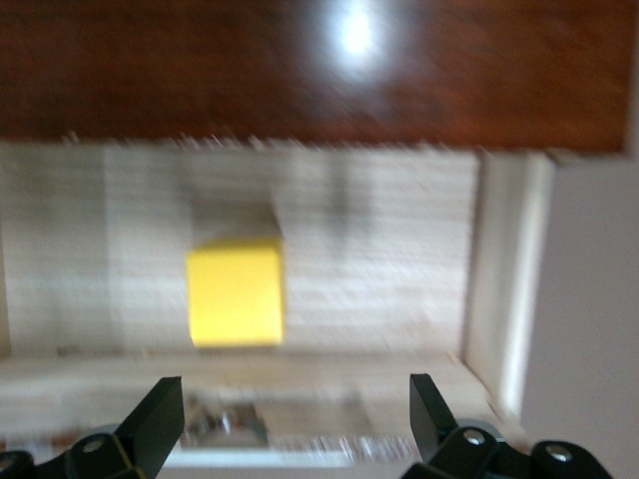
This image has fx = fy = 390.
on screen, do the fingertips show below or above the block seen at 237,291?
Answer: The fingertips appear below the block seen at 237,291 in the camera image.
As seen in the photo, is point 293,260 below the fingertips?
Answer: No.
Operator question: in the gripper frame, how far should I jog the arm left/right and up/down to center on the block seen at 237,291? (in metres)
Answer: Shift 0.031 metres to the left and 0.031 metres up.
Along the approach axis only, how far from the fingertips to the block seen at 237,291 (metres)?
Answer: 0.031 metres along the approach axis.
